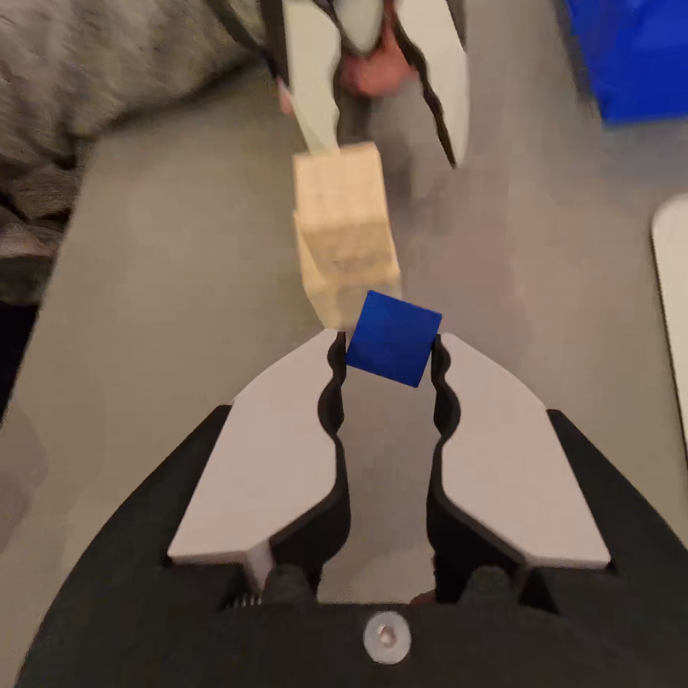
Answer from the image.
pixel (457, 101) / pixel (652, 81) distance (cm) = 13.7
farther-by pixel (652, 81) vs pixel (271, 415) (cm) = 14.5
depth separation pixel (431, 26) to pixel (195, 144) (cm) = 11.7
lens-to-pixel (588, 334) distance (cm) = 22.2
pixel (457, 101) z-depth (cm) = 22.2
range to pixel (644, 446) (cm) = 19.5
